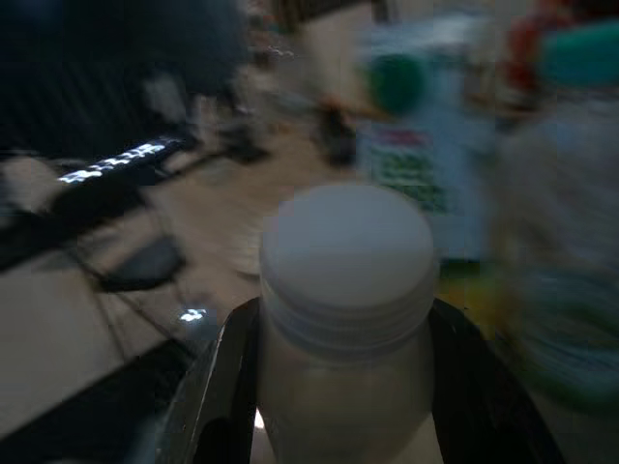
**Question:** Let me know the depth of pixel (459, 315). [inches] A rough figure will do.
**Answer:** About 3 in.

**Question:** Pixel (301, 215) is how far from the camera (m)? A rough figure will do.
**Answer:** About 0.08 m.

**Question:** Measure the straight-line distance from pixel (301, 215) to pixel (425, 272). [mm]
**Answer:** About 28 mm.

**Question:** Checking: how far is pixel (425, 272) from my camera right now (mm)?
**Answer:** About 73 mm.

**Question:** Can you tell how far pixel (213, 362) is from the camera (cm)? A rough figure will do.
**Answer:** About 8 cm.

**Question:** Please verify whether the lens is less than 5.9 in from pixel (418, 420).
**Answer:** Yes.

